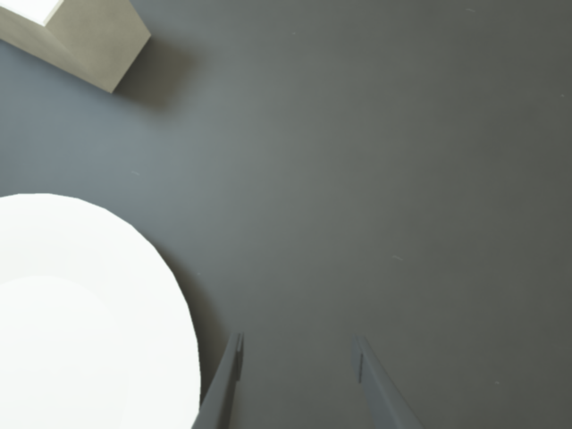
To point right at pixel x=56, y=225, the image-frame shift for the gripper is up.
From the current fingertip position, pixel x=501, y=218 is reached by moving 12.5 centimeters right, 3.6 centimeters up and 8.3 centimeters forward.
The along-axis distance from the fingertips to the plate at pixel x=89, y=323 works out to 8.4 centimeters.
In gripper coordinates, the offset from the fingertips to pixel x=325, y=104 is 2.4 centimeters right, 10.6 centimeters up and 12.8 centimeters forward.
